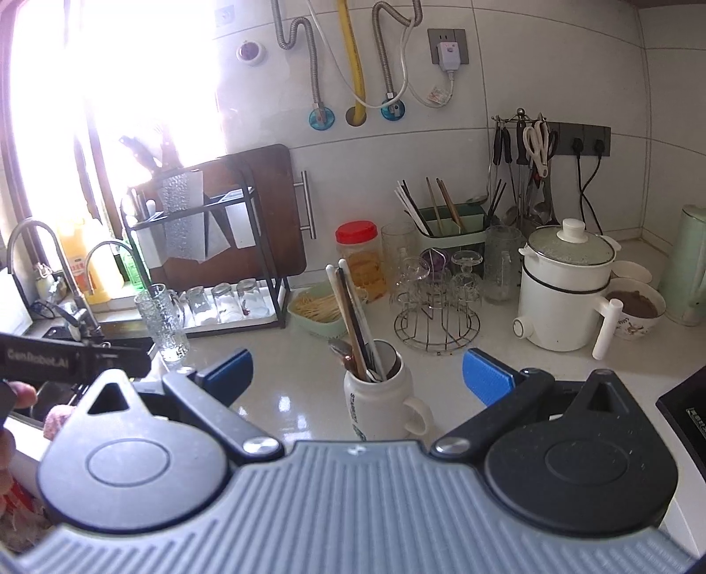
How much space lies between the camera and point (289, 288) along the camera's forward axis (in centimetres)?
84.9

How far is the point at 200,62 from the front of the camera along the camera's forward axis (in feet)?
1.89

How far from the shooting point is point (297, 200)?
714mm

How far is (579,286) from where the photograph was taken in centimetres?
42.3

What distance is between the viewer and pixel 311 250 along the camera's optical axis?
80.2 centimetres

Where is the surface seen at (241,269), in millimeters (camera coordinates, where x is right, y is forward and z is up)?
(-267, 724, 8)

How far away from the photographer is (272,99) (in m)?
0.63

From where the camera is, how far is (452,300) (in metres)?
0.64

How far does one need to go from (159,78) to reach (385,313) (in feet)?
2.58

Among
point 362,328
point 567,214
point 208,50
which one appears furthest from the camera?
point 567,214

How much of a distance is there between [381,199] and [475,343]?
0.39 m

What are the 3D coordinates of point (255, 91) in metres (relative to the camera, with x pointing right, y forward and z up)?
(-0.225, 0.621, 0.402)

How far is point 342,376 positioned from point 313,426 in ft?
0.37

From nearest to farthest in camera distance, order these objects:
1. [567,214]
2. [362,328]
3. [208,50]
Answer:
[362,328]
[208,50]
[567,214]

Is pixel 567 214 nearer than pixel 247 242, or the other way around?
pixel 247 242

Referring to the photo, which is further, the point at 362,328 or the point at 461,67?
the point at 461,67

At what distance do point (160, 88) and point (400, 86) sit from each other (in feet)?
1.89

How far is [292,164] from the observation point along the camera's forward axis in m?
0.70

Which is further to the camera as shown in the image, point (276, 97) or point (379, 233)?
point (379, 233)

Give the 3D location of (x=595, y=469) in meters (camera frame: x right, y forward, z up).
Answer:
(0.044, 0.040, -0.037)

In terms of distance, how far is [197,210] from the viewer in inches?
22.25

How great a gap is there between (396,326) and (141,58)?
0.90 metres

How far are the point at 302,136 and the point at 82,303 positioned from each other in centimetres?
81.0
